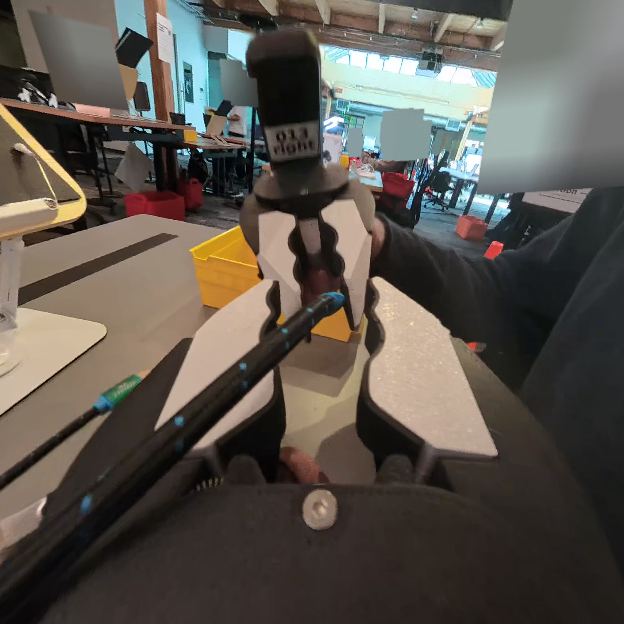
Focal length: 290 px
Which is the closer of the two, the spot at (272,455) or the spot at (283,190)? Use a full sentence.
From the camera's viewpoint, the closer of the spot at (272,455) and the spot at (283,190) is the spot at (283,190).

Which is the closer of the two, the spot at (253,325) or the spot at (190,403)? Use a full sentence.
From the camera's viewpoint, the closer of the spot at (253,325) and the spot at (190,403) is the spot at (190,403).

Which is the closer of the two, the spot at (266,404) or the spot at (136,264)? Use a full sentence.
From the camera's viewpoint, the closer of the spot at (266,404) and the spot at (136,264) is the spot at (266,404).

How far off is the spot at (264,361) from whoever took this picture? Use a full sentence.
The z-distance from the camera to the spot at (264,361) is 74 mm.

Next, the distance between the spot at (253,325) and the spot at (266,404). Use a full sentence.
From the spot at (253,325) to the spot at (266,404) it is 33 mm.

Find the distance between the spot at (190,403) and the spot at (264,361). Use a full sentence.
A straight line from the spot at (190,403) to the spot at (264,361) would be 19 mm long.

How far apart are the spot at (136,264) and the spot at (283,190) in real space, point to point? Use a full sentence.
The vector from the spot at (136,264) to the spot at (283,190) has a length of 541 mm.

